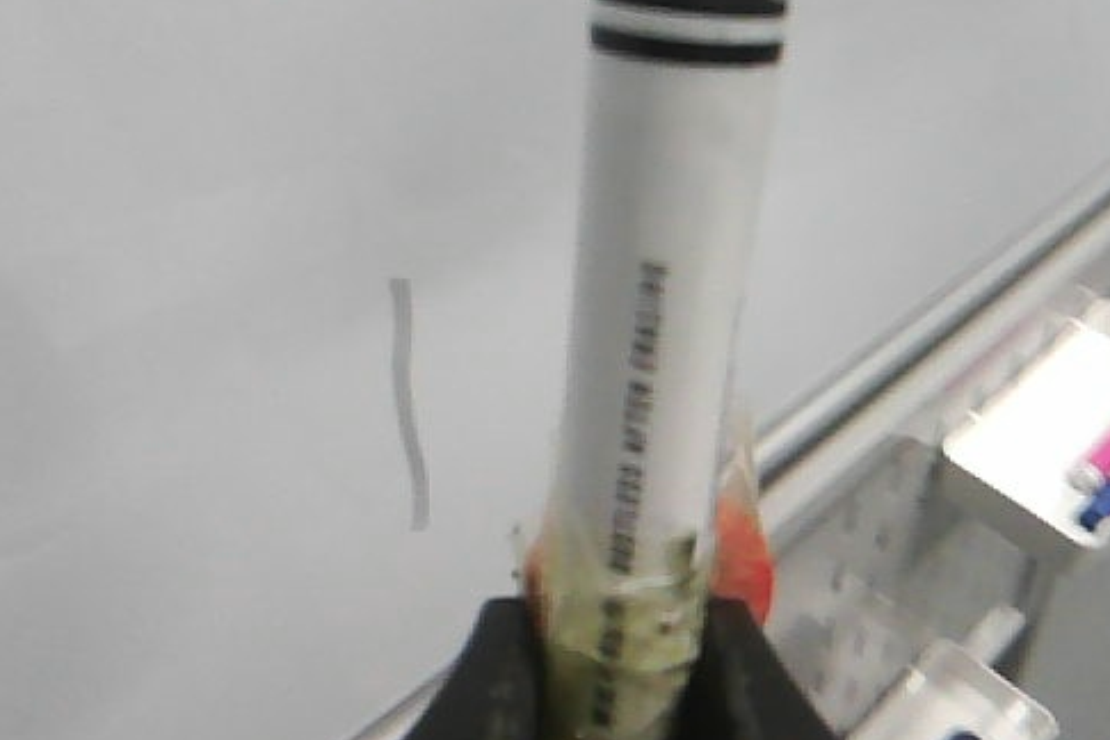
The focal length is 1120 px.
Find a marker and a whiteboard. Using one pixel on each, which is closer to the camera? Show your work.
Marker: at (690, 12), depth ≈ 7.7 cm
Whiteboard: at (213, 99), depth ≈ 19.2 cm
Depths: 7.7 < 19.2
Answer: marker
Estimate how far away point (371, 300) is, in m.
0.237
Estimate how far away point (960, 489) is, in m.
0.589
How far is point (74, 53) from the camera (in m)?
0.172
